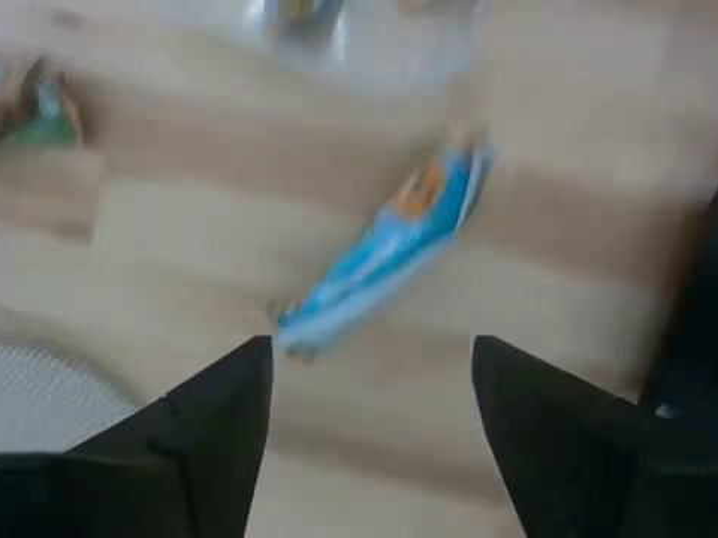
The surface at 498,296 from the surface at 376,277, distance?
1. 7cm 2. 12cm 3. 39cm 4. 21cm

1.

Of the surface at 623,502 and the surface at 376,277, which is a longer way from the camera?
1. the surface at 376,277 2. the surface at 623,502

1.

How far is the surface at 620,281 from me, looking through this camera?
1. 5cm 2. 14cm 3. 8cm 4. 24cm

4.

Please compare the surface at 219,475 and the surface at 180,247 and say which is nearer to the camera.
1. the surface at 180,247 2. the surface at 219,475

2.

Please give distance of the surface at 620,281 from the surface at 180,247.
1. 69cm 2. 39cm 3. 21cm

3.

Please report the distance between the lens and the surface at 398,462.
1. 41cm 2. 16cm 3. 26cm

3.

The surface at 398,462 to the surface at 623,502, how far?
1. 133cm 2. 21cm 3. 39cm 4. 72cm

2.

